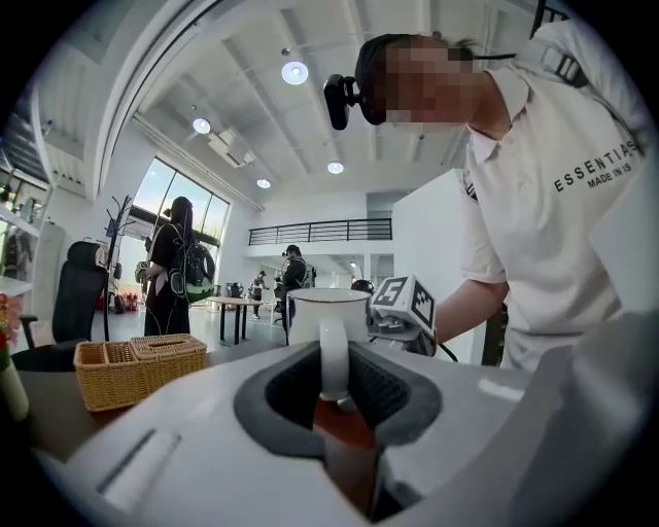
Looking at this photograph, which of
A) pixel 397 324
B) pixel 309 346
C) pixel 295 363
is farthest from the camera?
pixel 397 324

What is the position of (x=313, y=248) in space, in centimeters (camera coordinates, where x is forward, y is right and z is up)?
(488.5, -54.7, 47.0)

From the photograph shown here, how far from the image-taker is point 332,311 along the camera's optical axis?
0.347 ft

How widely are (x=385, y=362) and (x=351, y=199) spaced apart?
17.437 feet

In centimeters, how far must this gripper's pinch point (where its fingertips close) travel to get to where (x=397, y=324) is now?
10.8

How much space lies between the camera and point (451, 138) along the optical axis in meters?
3.073

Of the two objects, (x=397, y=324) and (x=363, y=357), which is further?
(x=397, y=324)

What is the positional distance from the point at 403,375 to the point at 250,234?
6.320 m

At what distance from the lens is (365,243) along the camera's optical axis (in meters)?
4.587

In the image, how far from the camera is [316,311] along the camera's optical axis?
0.349 feet

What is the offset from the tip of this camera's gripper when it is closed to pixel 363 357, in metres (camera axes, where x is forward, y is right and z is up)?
(-0.030, 0.011, -0.001)

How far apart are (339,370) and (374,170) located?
5909 millimetres

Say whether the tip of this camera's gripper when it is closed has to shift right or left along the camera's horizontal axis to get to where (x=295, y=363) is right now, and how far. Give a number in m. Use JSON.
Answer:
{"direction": "left", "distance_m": 0.027}

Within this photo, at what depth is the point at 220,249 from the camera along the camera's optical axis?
14.521 ft

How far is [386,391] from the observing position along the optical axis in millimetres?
61

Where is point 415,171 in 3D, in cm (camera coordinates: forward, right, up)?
(443.6, 287.6, 313.3)

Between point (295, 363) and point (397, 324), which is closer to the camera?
point (295, 363)

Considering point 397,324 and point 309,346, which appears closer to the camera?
point 309,346

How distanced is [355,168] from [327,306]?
19.556 feet

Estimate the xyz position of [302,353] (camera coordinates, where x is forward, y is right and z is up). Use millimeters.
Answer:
(83, -17, -53)

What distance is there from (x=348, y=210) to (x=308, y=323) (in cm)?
510.0

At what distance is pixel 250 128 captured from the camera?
3.295 metres

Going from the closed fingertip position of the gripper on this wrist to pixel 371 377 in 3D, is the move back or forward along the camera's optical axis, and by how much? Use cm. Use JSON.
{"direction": "back", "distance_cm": 3.8}

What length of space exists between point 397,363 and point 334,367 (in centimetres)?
4.2

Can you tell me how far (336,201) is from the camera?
4979mm

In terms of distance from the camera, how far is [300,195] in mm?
5280

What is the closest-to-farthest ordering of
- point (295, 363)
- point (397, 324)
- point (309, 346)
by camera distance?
point (295, 363)
point (309, 346)
point (397, 324)
